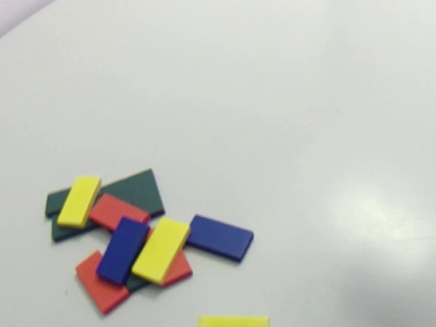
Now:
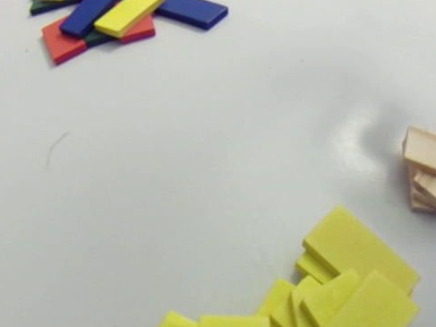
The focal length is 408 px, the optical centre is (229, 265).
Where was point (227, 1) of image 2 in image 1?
[249, 224]
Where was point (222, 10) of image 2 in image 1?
[249, 236]
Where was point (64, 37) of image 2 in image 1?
[105, 283]
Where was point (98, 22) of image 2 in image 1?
[137, 268]
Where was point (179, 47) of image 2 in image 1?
[217, 287]
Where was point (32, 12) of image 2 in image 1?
[54, 239]
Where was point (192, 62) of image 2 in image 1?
[236, 306]
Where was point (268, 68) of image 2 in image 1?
[304, 302]
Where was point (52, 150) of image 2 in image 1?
out of view
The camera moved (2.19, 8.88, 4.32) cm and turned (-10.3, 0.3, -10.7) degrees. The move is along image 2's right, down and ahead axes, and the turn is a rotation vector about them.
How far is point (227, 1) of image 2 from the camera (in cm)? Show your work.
Match in image 1: (249, 224)
Lens distortion: too large to triangulate
Estimated depth ≈ 21.6 cm
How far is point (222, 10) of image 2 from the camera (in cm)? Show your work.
Match in image 1: (249, 236)
Lens distortion: too large to triangulate
Estimated depth ≈ 20.5 cm
